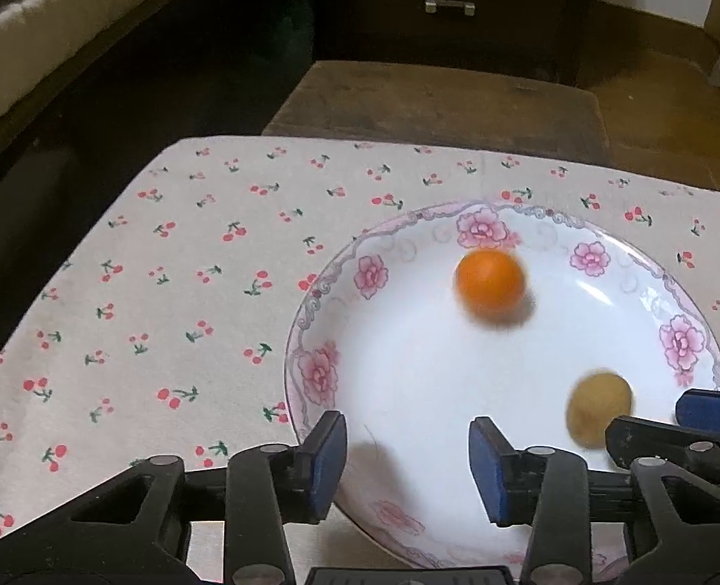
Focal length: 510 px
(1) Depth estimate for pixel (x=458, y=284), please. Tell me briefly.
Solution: Approximately 0.226 m.
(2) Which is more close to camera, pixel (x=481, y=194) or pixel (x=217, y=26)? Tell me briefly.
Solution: Pretty sure it's pixel (x=481, y=194).
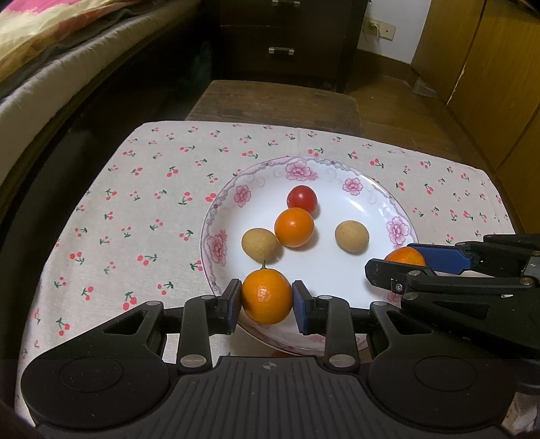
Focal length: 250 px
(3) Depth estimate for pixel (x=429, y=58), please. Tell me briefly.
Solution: Approximately 0.834 m.
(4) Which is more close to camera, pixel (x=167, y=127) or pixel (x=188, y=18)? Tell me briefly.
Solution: Pretty sure it's pixel (x=167, y=127).
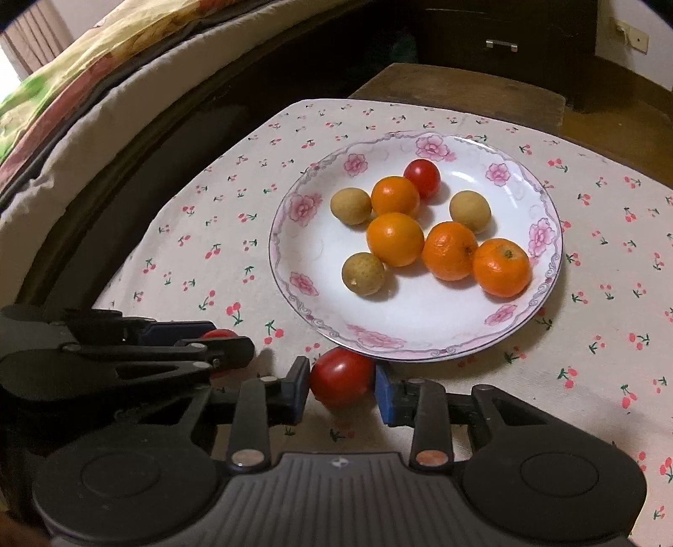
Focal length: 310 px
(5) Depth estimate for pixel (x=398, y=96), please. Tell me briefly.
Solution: Approximately 0.338 m.
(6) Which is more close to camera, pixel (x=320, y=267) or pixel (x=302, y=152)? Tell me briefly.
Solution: Pretty sure it's pixel (x=320, y=267).
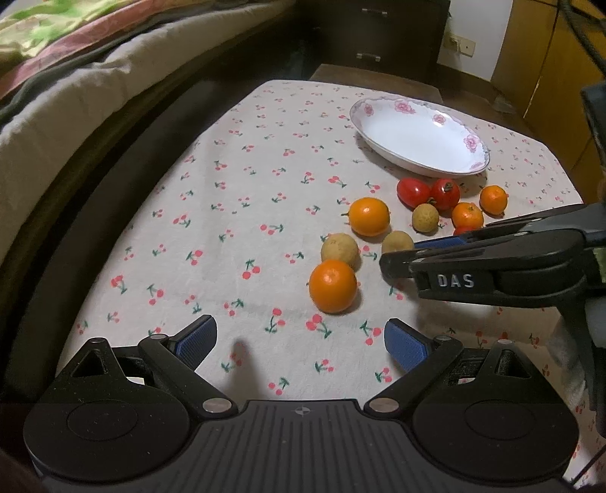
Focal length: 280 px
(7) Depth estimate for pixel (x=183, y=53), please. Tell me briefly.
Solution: Approximately 0.273 m.
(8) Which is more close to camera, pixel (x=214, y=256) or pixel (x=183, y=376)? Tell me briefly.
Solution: Pretty sure it's pixel (x=183, y=376).
